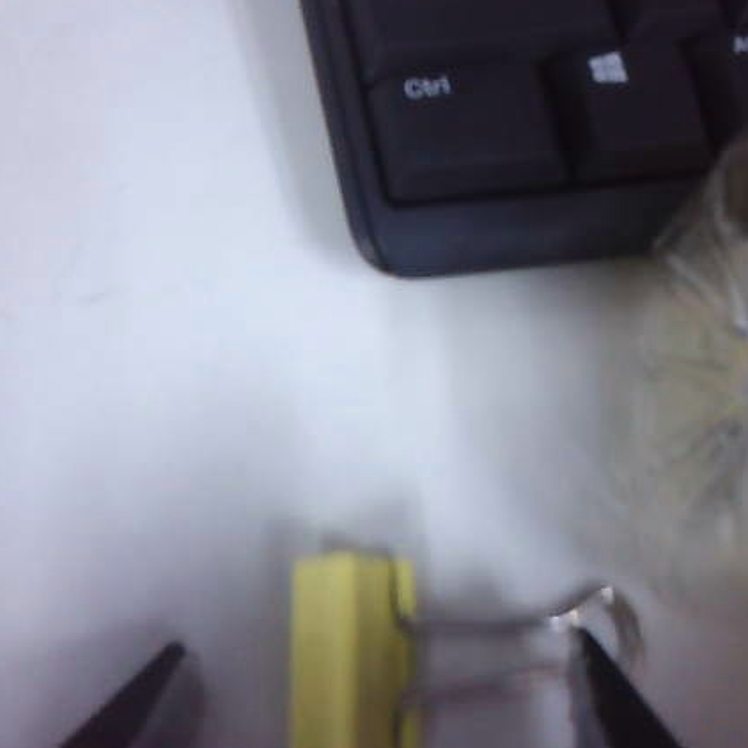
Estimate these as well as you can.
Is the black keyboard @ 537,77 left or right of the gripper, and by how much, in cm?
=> 2.0 cm right
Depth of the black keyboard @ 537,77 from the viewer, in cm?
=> 12.2 cm
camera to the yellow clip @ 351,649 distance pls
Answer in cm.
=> 10.0 cm
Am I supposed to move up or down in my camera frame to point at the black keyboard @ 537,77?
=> Up
